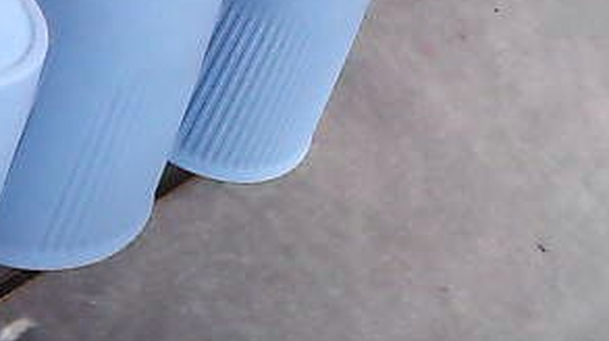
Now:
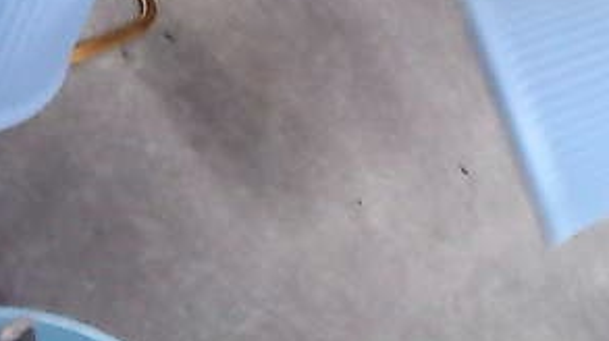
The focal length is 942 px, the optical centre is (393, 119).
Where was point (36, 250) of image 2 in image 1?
out of view
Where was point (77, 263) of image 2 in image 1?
out of view
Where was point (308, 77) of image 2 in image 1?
[384, 178]
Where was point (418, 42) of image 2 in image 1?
[484, 132]
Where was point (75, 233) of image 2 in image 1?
out of view
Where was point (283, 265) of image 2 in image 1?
out of view
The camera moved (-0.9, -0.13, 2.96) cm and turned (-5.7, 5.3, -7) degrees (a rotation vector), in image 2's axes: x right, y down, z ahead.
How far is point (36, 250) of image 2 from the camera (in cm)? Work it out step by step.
Match in image 1: out of view, so can't triangulate
Depth by eye ≈ 30.6 cm
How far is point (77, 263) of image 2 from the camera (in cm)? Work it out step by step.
Match in image 1: out of view, so can't triangulate
Depth by eye ≈ 31.4 cm
